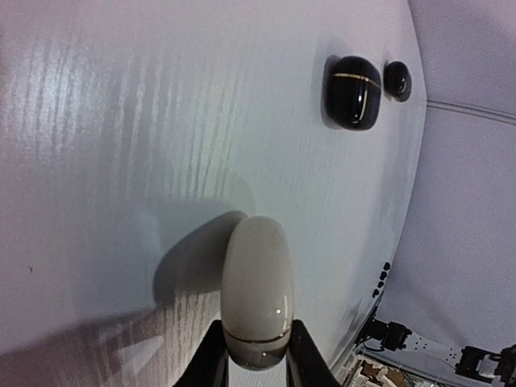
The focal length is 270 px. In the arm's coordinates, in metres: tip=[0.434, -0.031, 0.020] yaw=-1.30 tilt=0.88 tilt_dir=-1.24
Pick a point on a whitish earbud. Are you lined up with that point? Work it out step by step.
Whitish earbud: at (256, 293)
Going straight down, the gripper lands at: (209, 300)
Gap right in the picture ≈ -0.009 m (measured parallel to the ground, though from here the point appears right of the landing spot)
Gap up in the picture ≈ 0.032 m
Picture right, in the arm's axes = (cos(yaw), sin(yaw)) = (cos(-1.30), sin(-1.30)) = (0.267, -0.964)
Picture up, in the arm's axes = (-sin(yaw), cos(yaw)) = (0.964, 0.267)
Move = gap right × picture right + gap up × picture up = -0.009 × (0.267, -0.964) + 0.032 × (0.964, 0.267) = (0.028, 0.017) m
New position = tip + move = (0.434, -0.031) + (0.028, 0.017) = (0.462, -0.014) m
Length of the move = √(0.028² + 0.017²) = 0.033 m
Lined up (within 0.02 m)? 0.033 ≥ 0.02, so no
